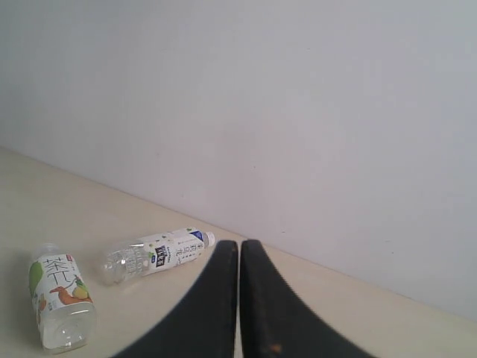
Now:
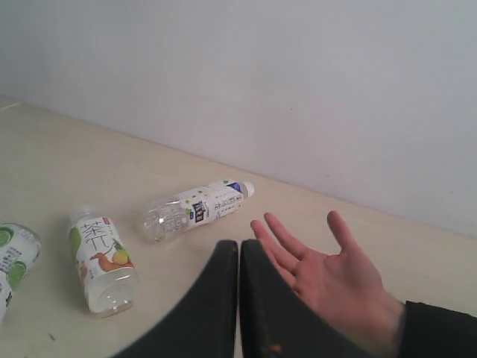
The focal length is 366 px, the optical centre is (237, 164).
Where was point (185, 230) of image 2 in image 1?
[144, 275]
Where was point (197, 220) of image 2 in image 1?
[158, 264]
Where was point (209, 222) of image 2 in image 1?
[168, 268]
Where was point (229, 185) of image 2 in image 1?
[192, 233]
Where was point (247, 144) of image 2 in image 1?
[211, 197]
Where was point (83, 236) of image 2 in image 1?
[45, 271]
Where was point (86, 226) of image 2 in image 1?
[48, 261]
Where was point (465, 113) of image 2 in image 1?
[400, 182]
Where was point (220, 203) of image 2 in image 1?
[181, 250]
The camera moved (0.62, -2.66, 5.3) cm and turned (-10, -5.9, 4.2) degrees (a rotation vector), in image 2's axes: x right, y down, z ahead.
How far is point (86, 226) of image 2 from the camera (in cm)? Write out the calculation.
Match in image 1: (48, 261)
Lens distortion: small
With the camera's turn undone = (48, 261) rotated by (10, 5.9, -4.2) degrees = (103, 203)
Disparity in y = 203 - 226 = -23 px
Pixels from centre = 203 - 164 = 39 px
Depth = (focal length * move down - pixels from centre * move ahead) / disparity = (366 * (-2.66) - 39 * 5.3) / (-23) = (-973.56 - 206.7) / (-23) = -1180.26 / (-23) = 51.3 cm
